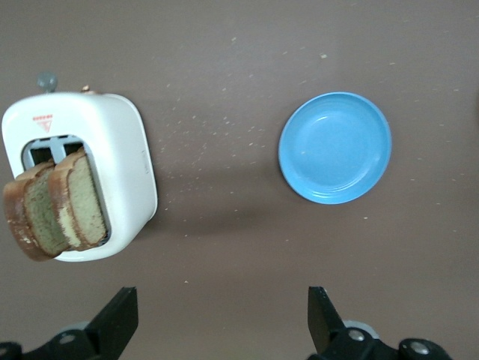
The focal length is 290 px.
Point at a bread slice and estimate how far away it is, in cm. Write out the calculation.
Pixel: (37, 232)
Edges: (26, 171), (42, 260)
Size in the image = √((42 − 26)² + (260 − 171)²) = 90 px
Real size ≈ 10.4 cm
Distance = focal length × real size / size in the image = 290 × 10.4 / 90 = 33.5 cm
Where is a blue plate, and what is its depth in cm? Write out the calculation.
Pixel: (334, 142)
Edges: (279, 148), (391, 148)
Size in the image = 391 − 279 = 112 px
Real size ≈ 19.8 cm
Distance = focal length × real size / size in the image = 290 × 19.8 / 112 = 51.3 cm
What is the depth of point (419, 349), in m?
0.09
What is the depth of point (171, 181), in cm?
53.4
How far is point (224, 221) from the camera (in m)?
0.56
